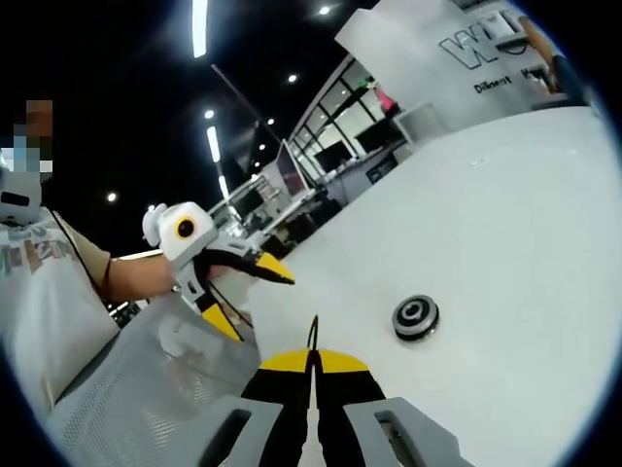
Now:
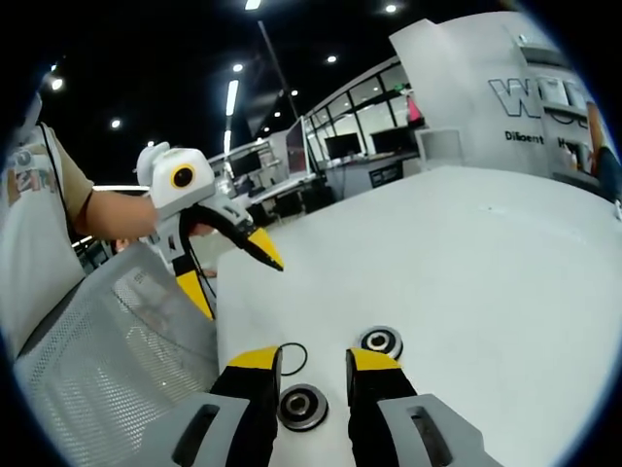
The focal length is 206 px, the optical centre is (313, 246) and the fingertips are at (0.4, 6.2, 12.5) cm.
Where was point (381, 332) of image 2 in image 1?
[414, 301]
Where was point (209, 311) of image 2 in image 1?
[237, 336]
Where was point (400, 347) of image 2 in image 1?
[436, 312]
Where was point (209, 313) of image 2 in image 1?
[238, 338]
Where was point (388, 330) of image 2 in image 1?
[421, 298]
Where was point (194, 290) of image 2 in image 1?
[221, 321]
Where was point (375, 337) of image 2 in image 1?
[409, 307]
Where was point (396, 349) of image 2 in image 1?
[430, 316]
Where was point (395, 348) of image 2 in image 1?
[429, 315]
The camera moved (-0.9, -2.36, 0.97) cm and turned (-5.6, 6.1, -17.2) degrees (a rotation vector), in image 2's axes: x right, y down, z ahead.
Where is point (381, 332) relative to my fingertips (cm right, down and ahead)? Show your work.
In image 1: (414, 301)
Lens distortion: large, but it has little effect on this depth
Corrected for the turn = (414, 301) rotated by (5.6, -6.1, 17.2) degrees = (370, 301)
Shift in y = 301 - 332 = -31 px
Pixels from centre = 301 - 246 = 55 px
Depth = (focal length * move down - pixels from centre * move ahead) / shift = (206 * (-2.36) - 55 * 0.97) / (-31) = (-486.16 - 53.35) / (-31) = -539.51 / (-31) = 17.4 cm
Right of the camera ~ 6.4 cm
Down from the camera ~ 8.0 cm
From the fingertips = (right, down, depth) - fingertips = (6.4, 8.0, 17.4) - (0.4, 6.2, 12.5) = (6.0, 1.8, 4.9) cm
Would closing now pinch that exact spot? no
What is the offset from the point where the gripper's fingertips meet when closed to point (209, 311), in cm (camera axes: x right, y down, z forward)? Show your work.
In image 1: (237, 336)
Lens distortion: too large to triangulate
Depth by eye ~ 15.1 cm
Right of the camera ~ -8.7 cm
Down from the camera ~ 5.4 cm
From the fingertips = (right, down, depth) - fingertips = (-8.7, 5.4, 15.1) - (0.4, 6.2, 12.5) = (-9.1, -0.8, 2.6) cm
Would closing now pinch that exact spot? no
